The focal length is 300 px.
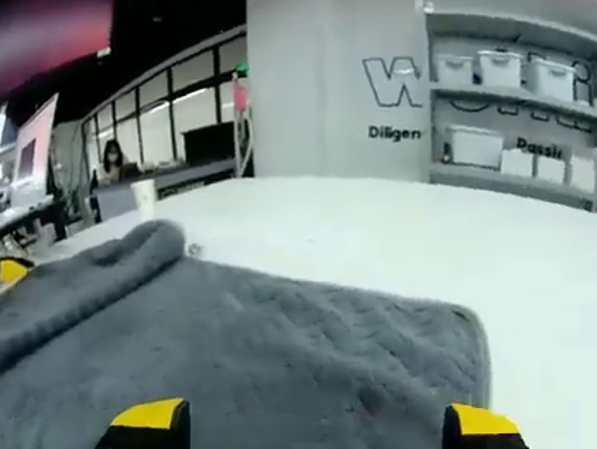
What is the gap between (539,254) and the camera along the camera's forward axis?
331 mm

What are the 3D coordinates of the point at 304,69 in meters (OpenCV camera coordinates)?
(0.044, -1.484, 2.582)

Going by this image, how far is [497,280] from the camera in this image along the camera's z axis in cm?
27.6

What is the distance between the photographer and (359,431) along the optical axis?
0.423 ft

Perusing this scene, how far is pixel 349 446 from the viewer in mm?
121

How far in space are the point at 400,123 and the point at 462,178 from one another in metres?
0.721

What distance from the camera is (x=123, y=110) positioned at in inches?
194.19

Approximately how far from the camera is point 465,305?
0.780ft

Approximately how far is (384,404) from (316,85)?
9.299 ft

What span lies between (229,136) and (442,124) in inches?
97.83

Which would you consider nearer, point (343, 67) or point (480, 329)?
point (480, 329)

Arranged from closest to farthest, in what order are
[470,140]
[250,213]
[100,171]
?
[250,213] → [470,140] → [100,171]

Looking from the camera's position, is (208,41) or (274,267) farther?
(208,41)

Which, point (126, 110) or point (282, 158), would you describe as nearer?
point (282, 158)

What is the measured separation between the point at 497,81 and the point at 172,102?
443.0 centimetres

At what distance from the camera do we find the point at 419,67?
2.157 meters

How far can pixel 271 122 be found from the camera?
9.296 feet

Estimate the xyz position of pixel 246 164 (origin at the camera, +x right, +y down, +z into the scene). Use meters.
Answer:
(-0.513, -0.603, 2.901)

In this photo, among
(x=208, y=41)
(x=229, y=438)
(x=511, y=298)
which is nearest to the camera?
(x=229, y=438)

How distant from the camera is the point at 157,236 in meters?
0.368

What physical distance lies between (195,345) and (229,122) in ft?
12.323

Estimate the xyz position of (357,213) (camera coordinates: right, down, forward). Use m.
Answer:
(0.111, -0.021, 0.556)

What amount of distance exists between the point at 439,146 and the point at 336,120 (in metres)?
0.949
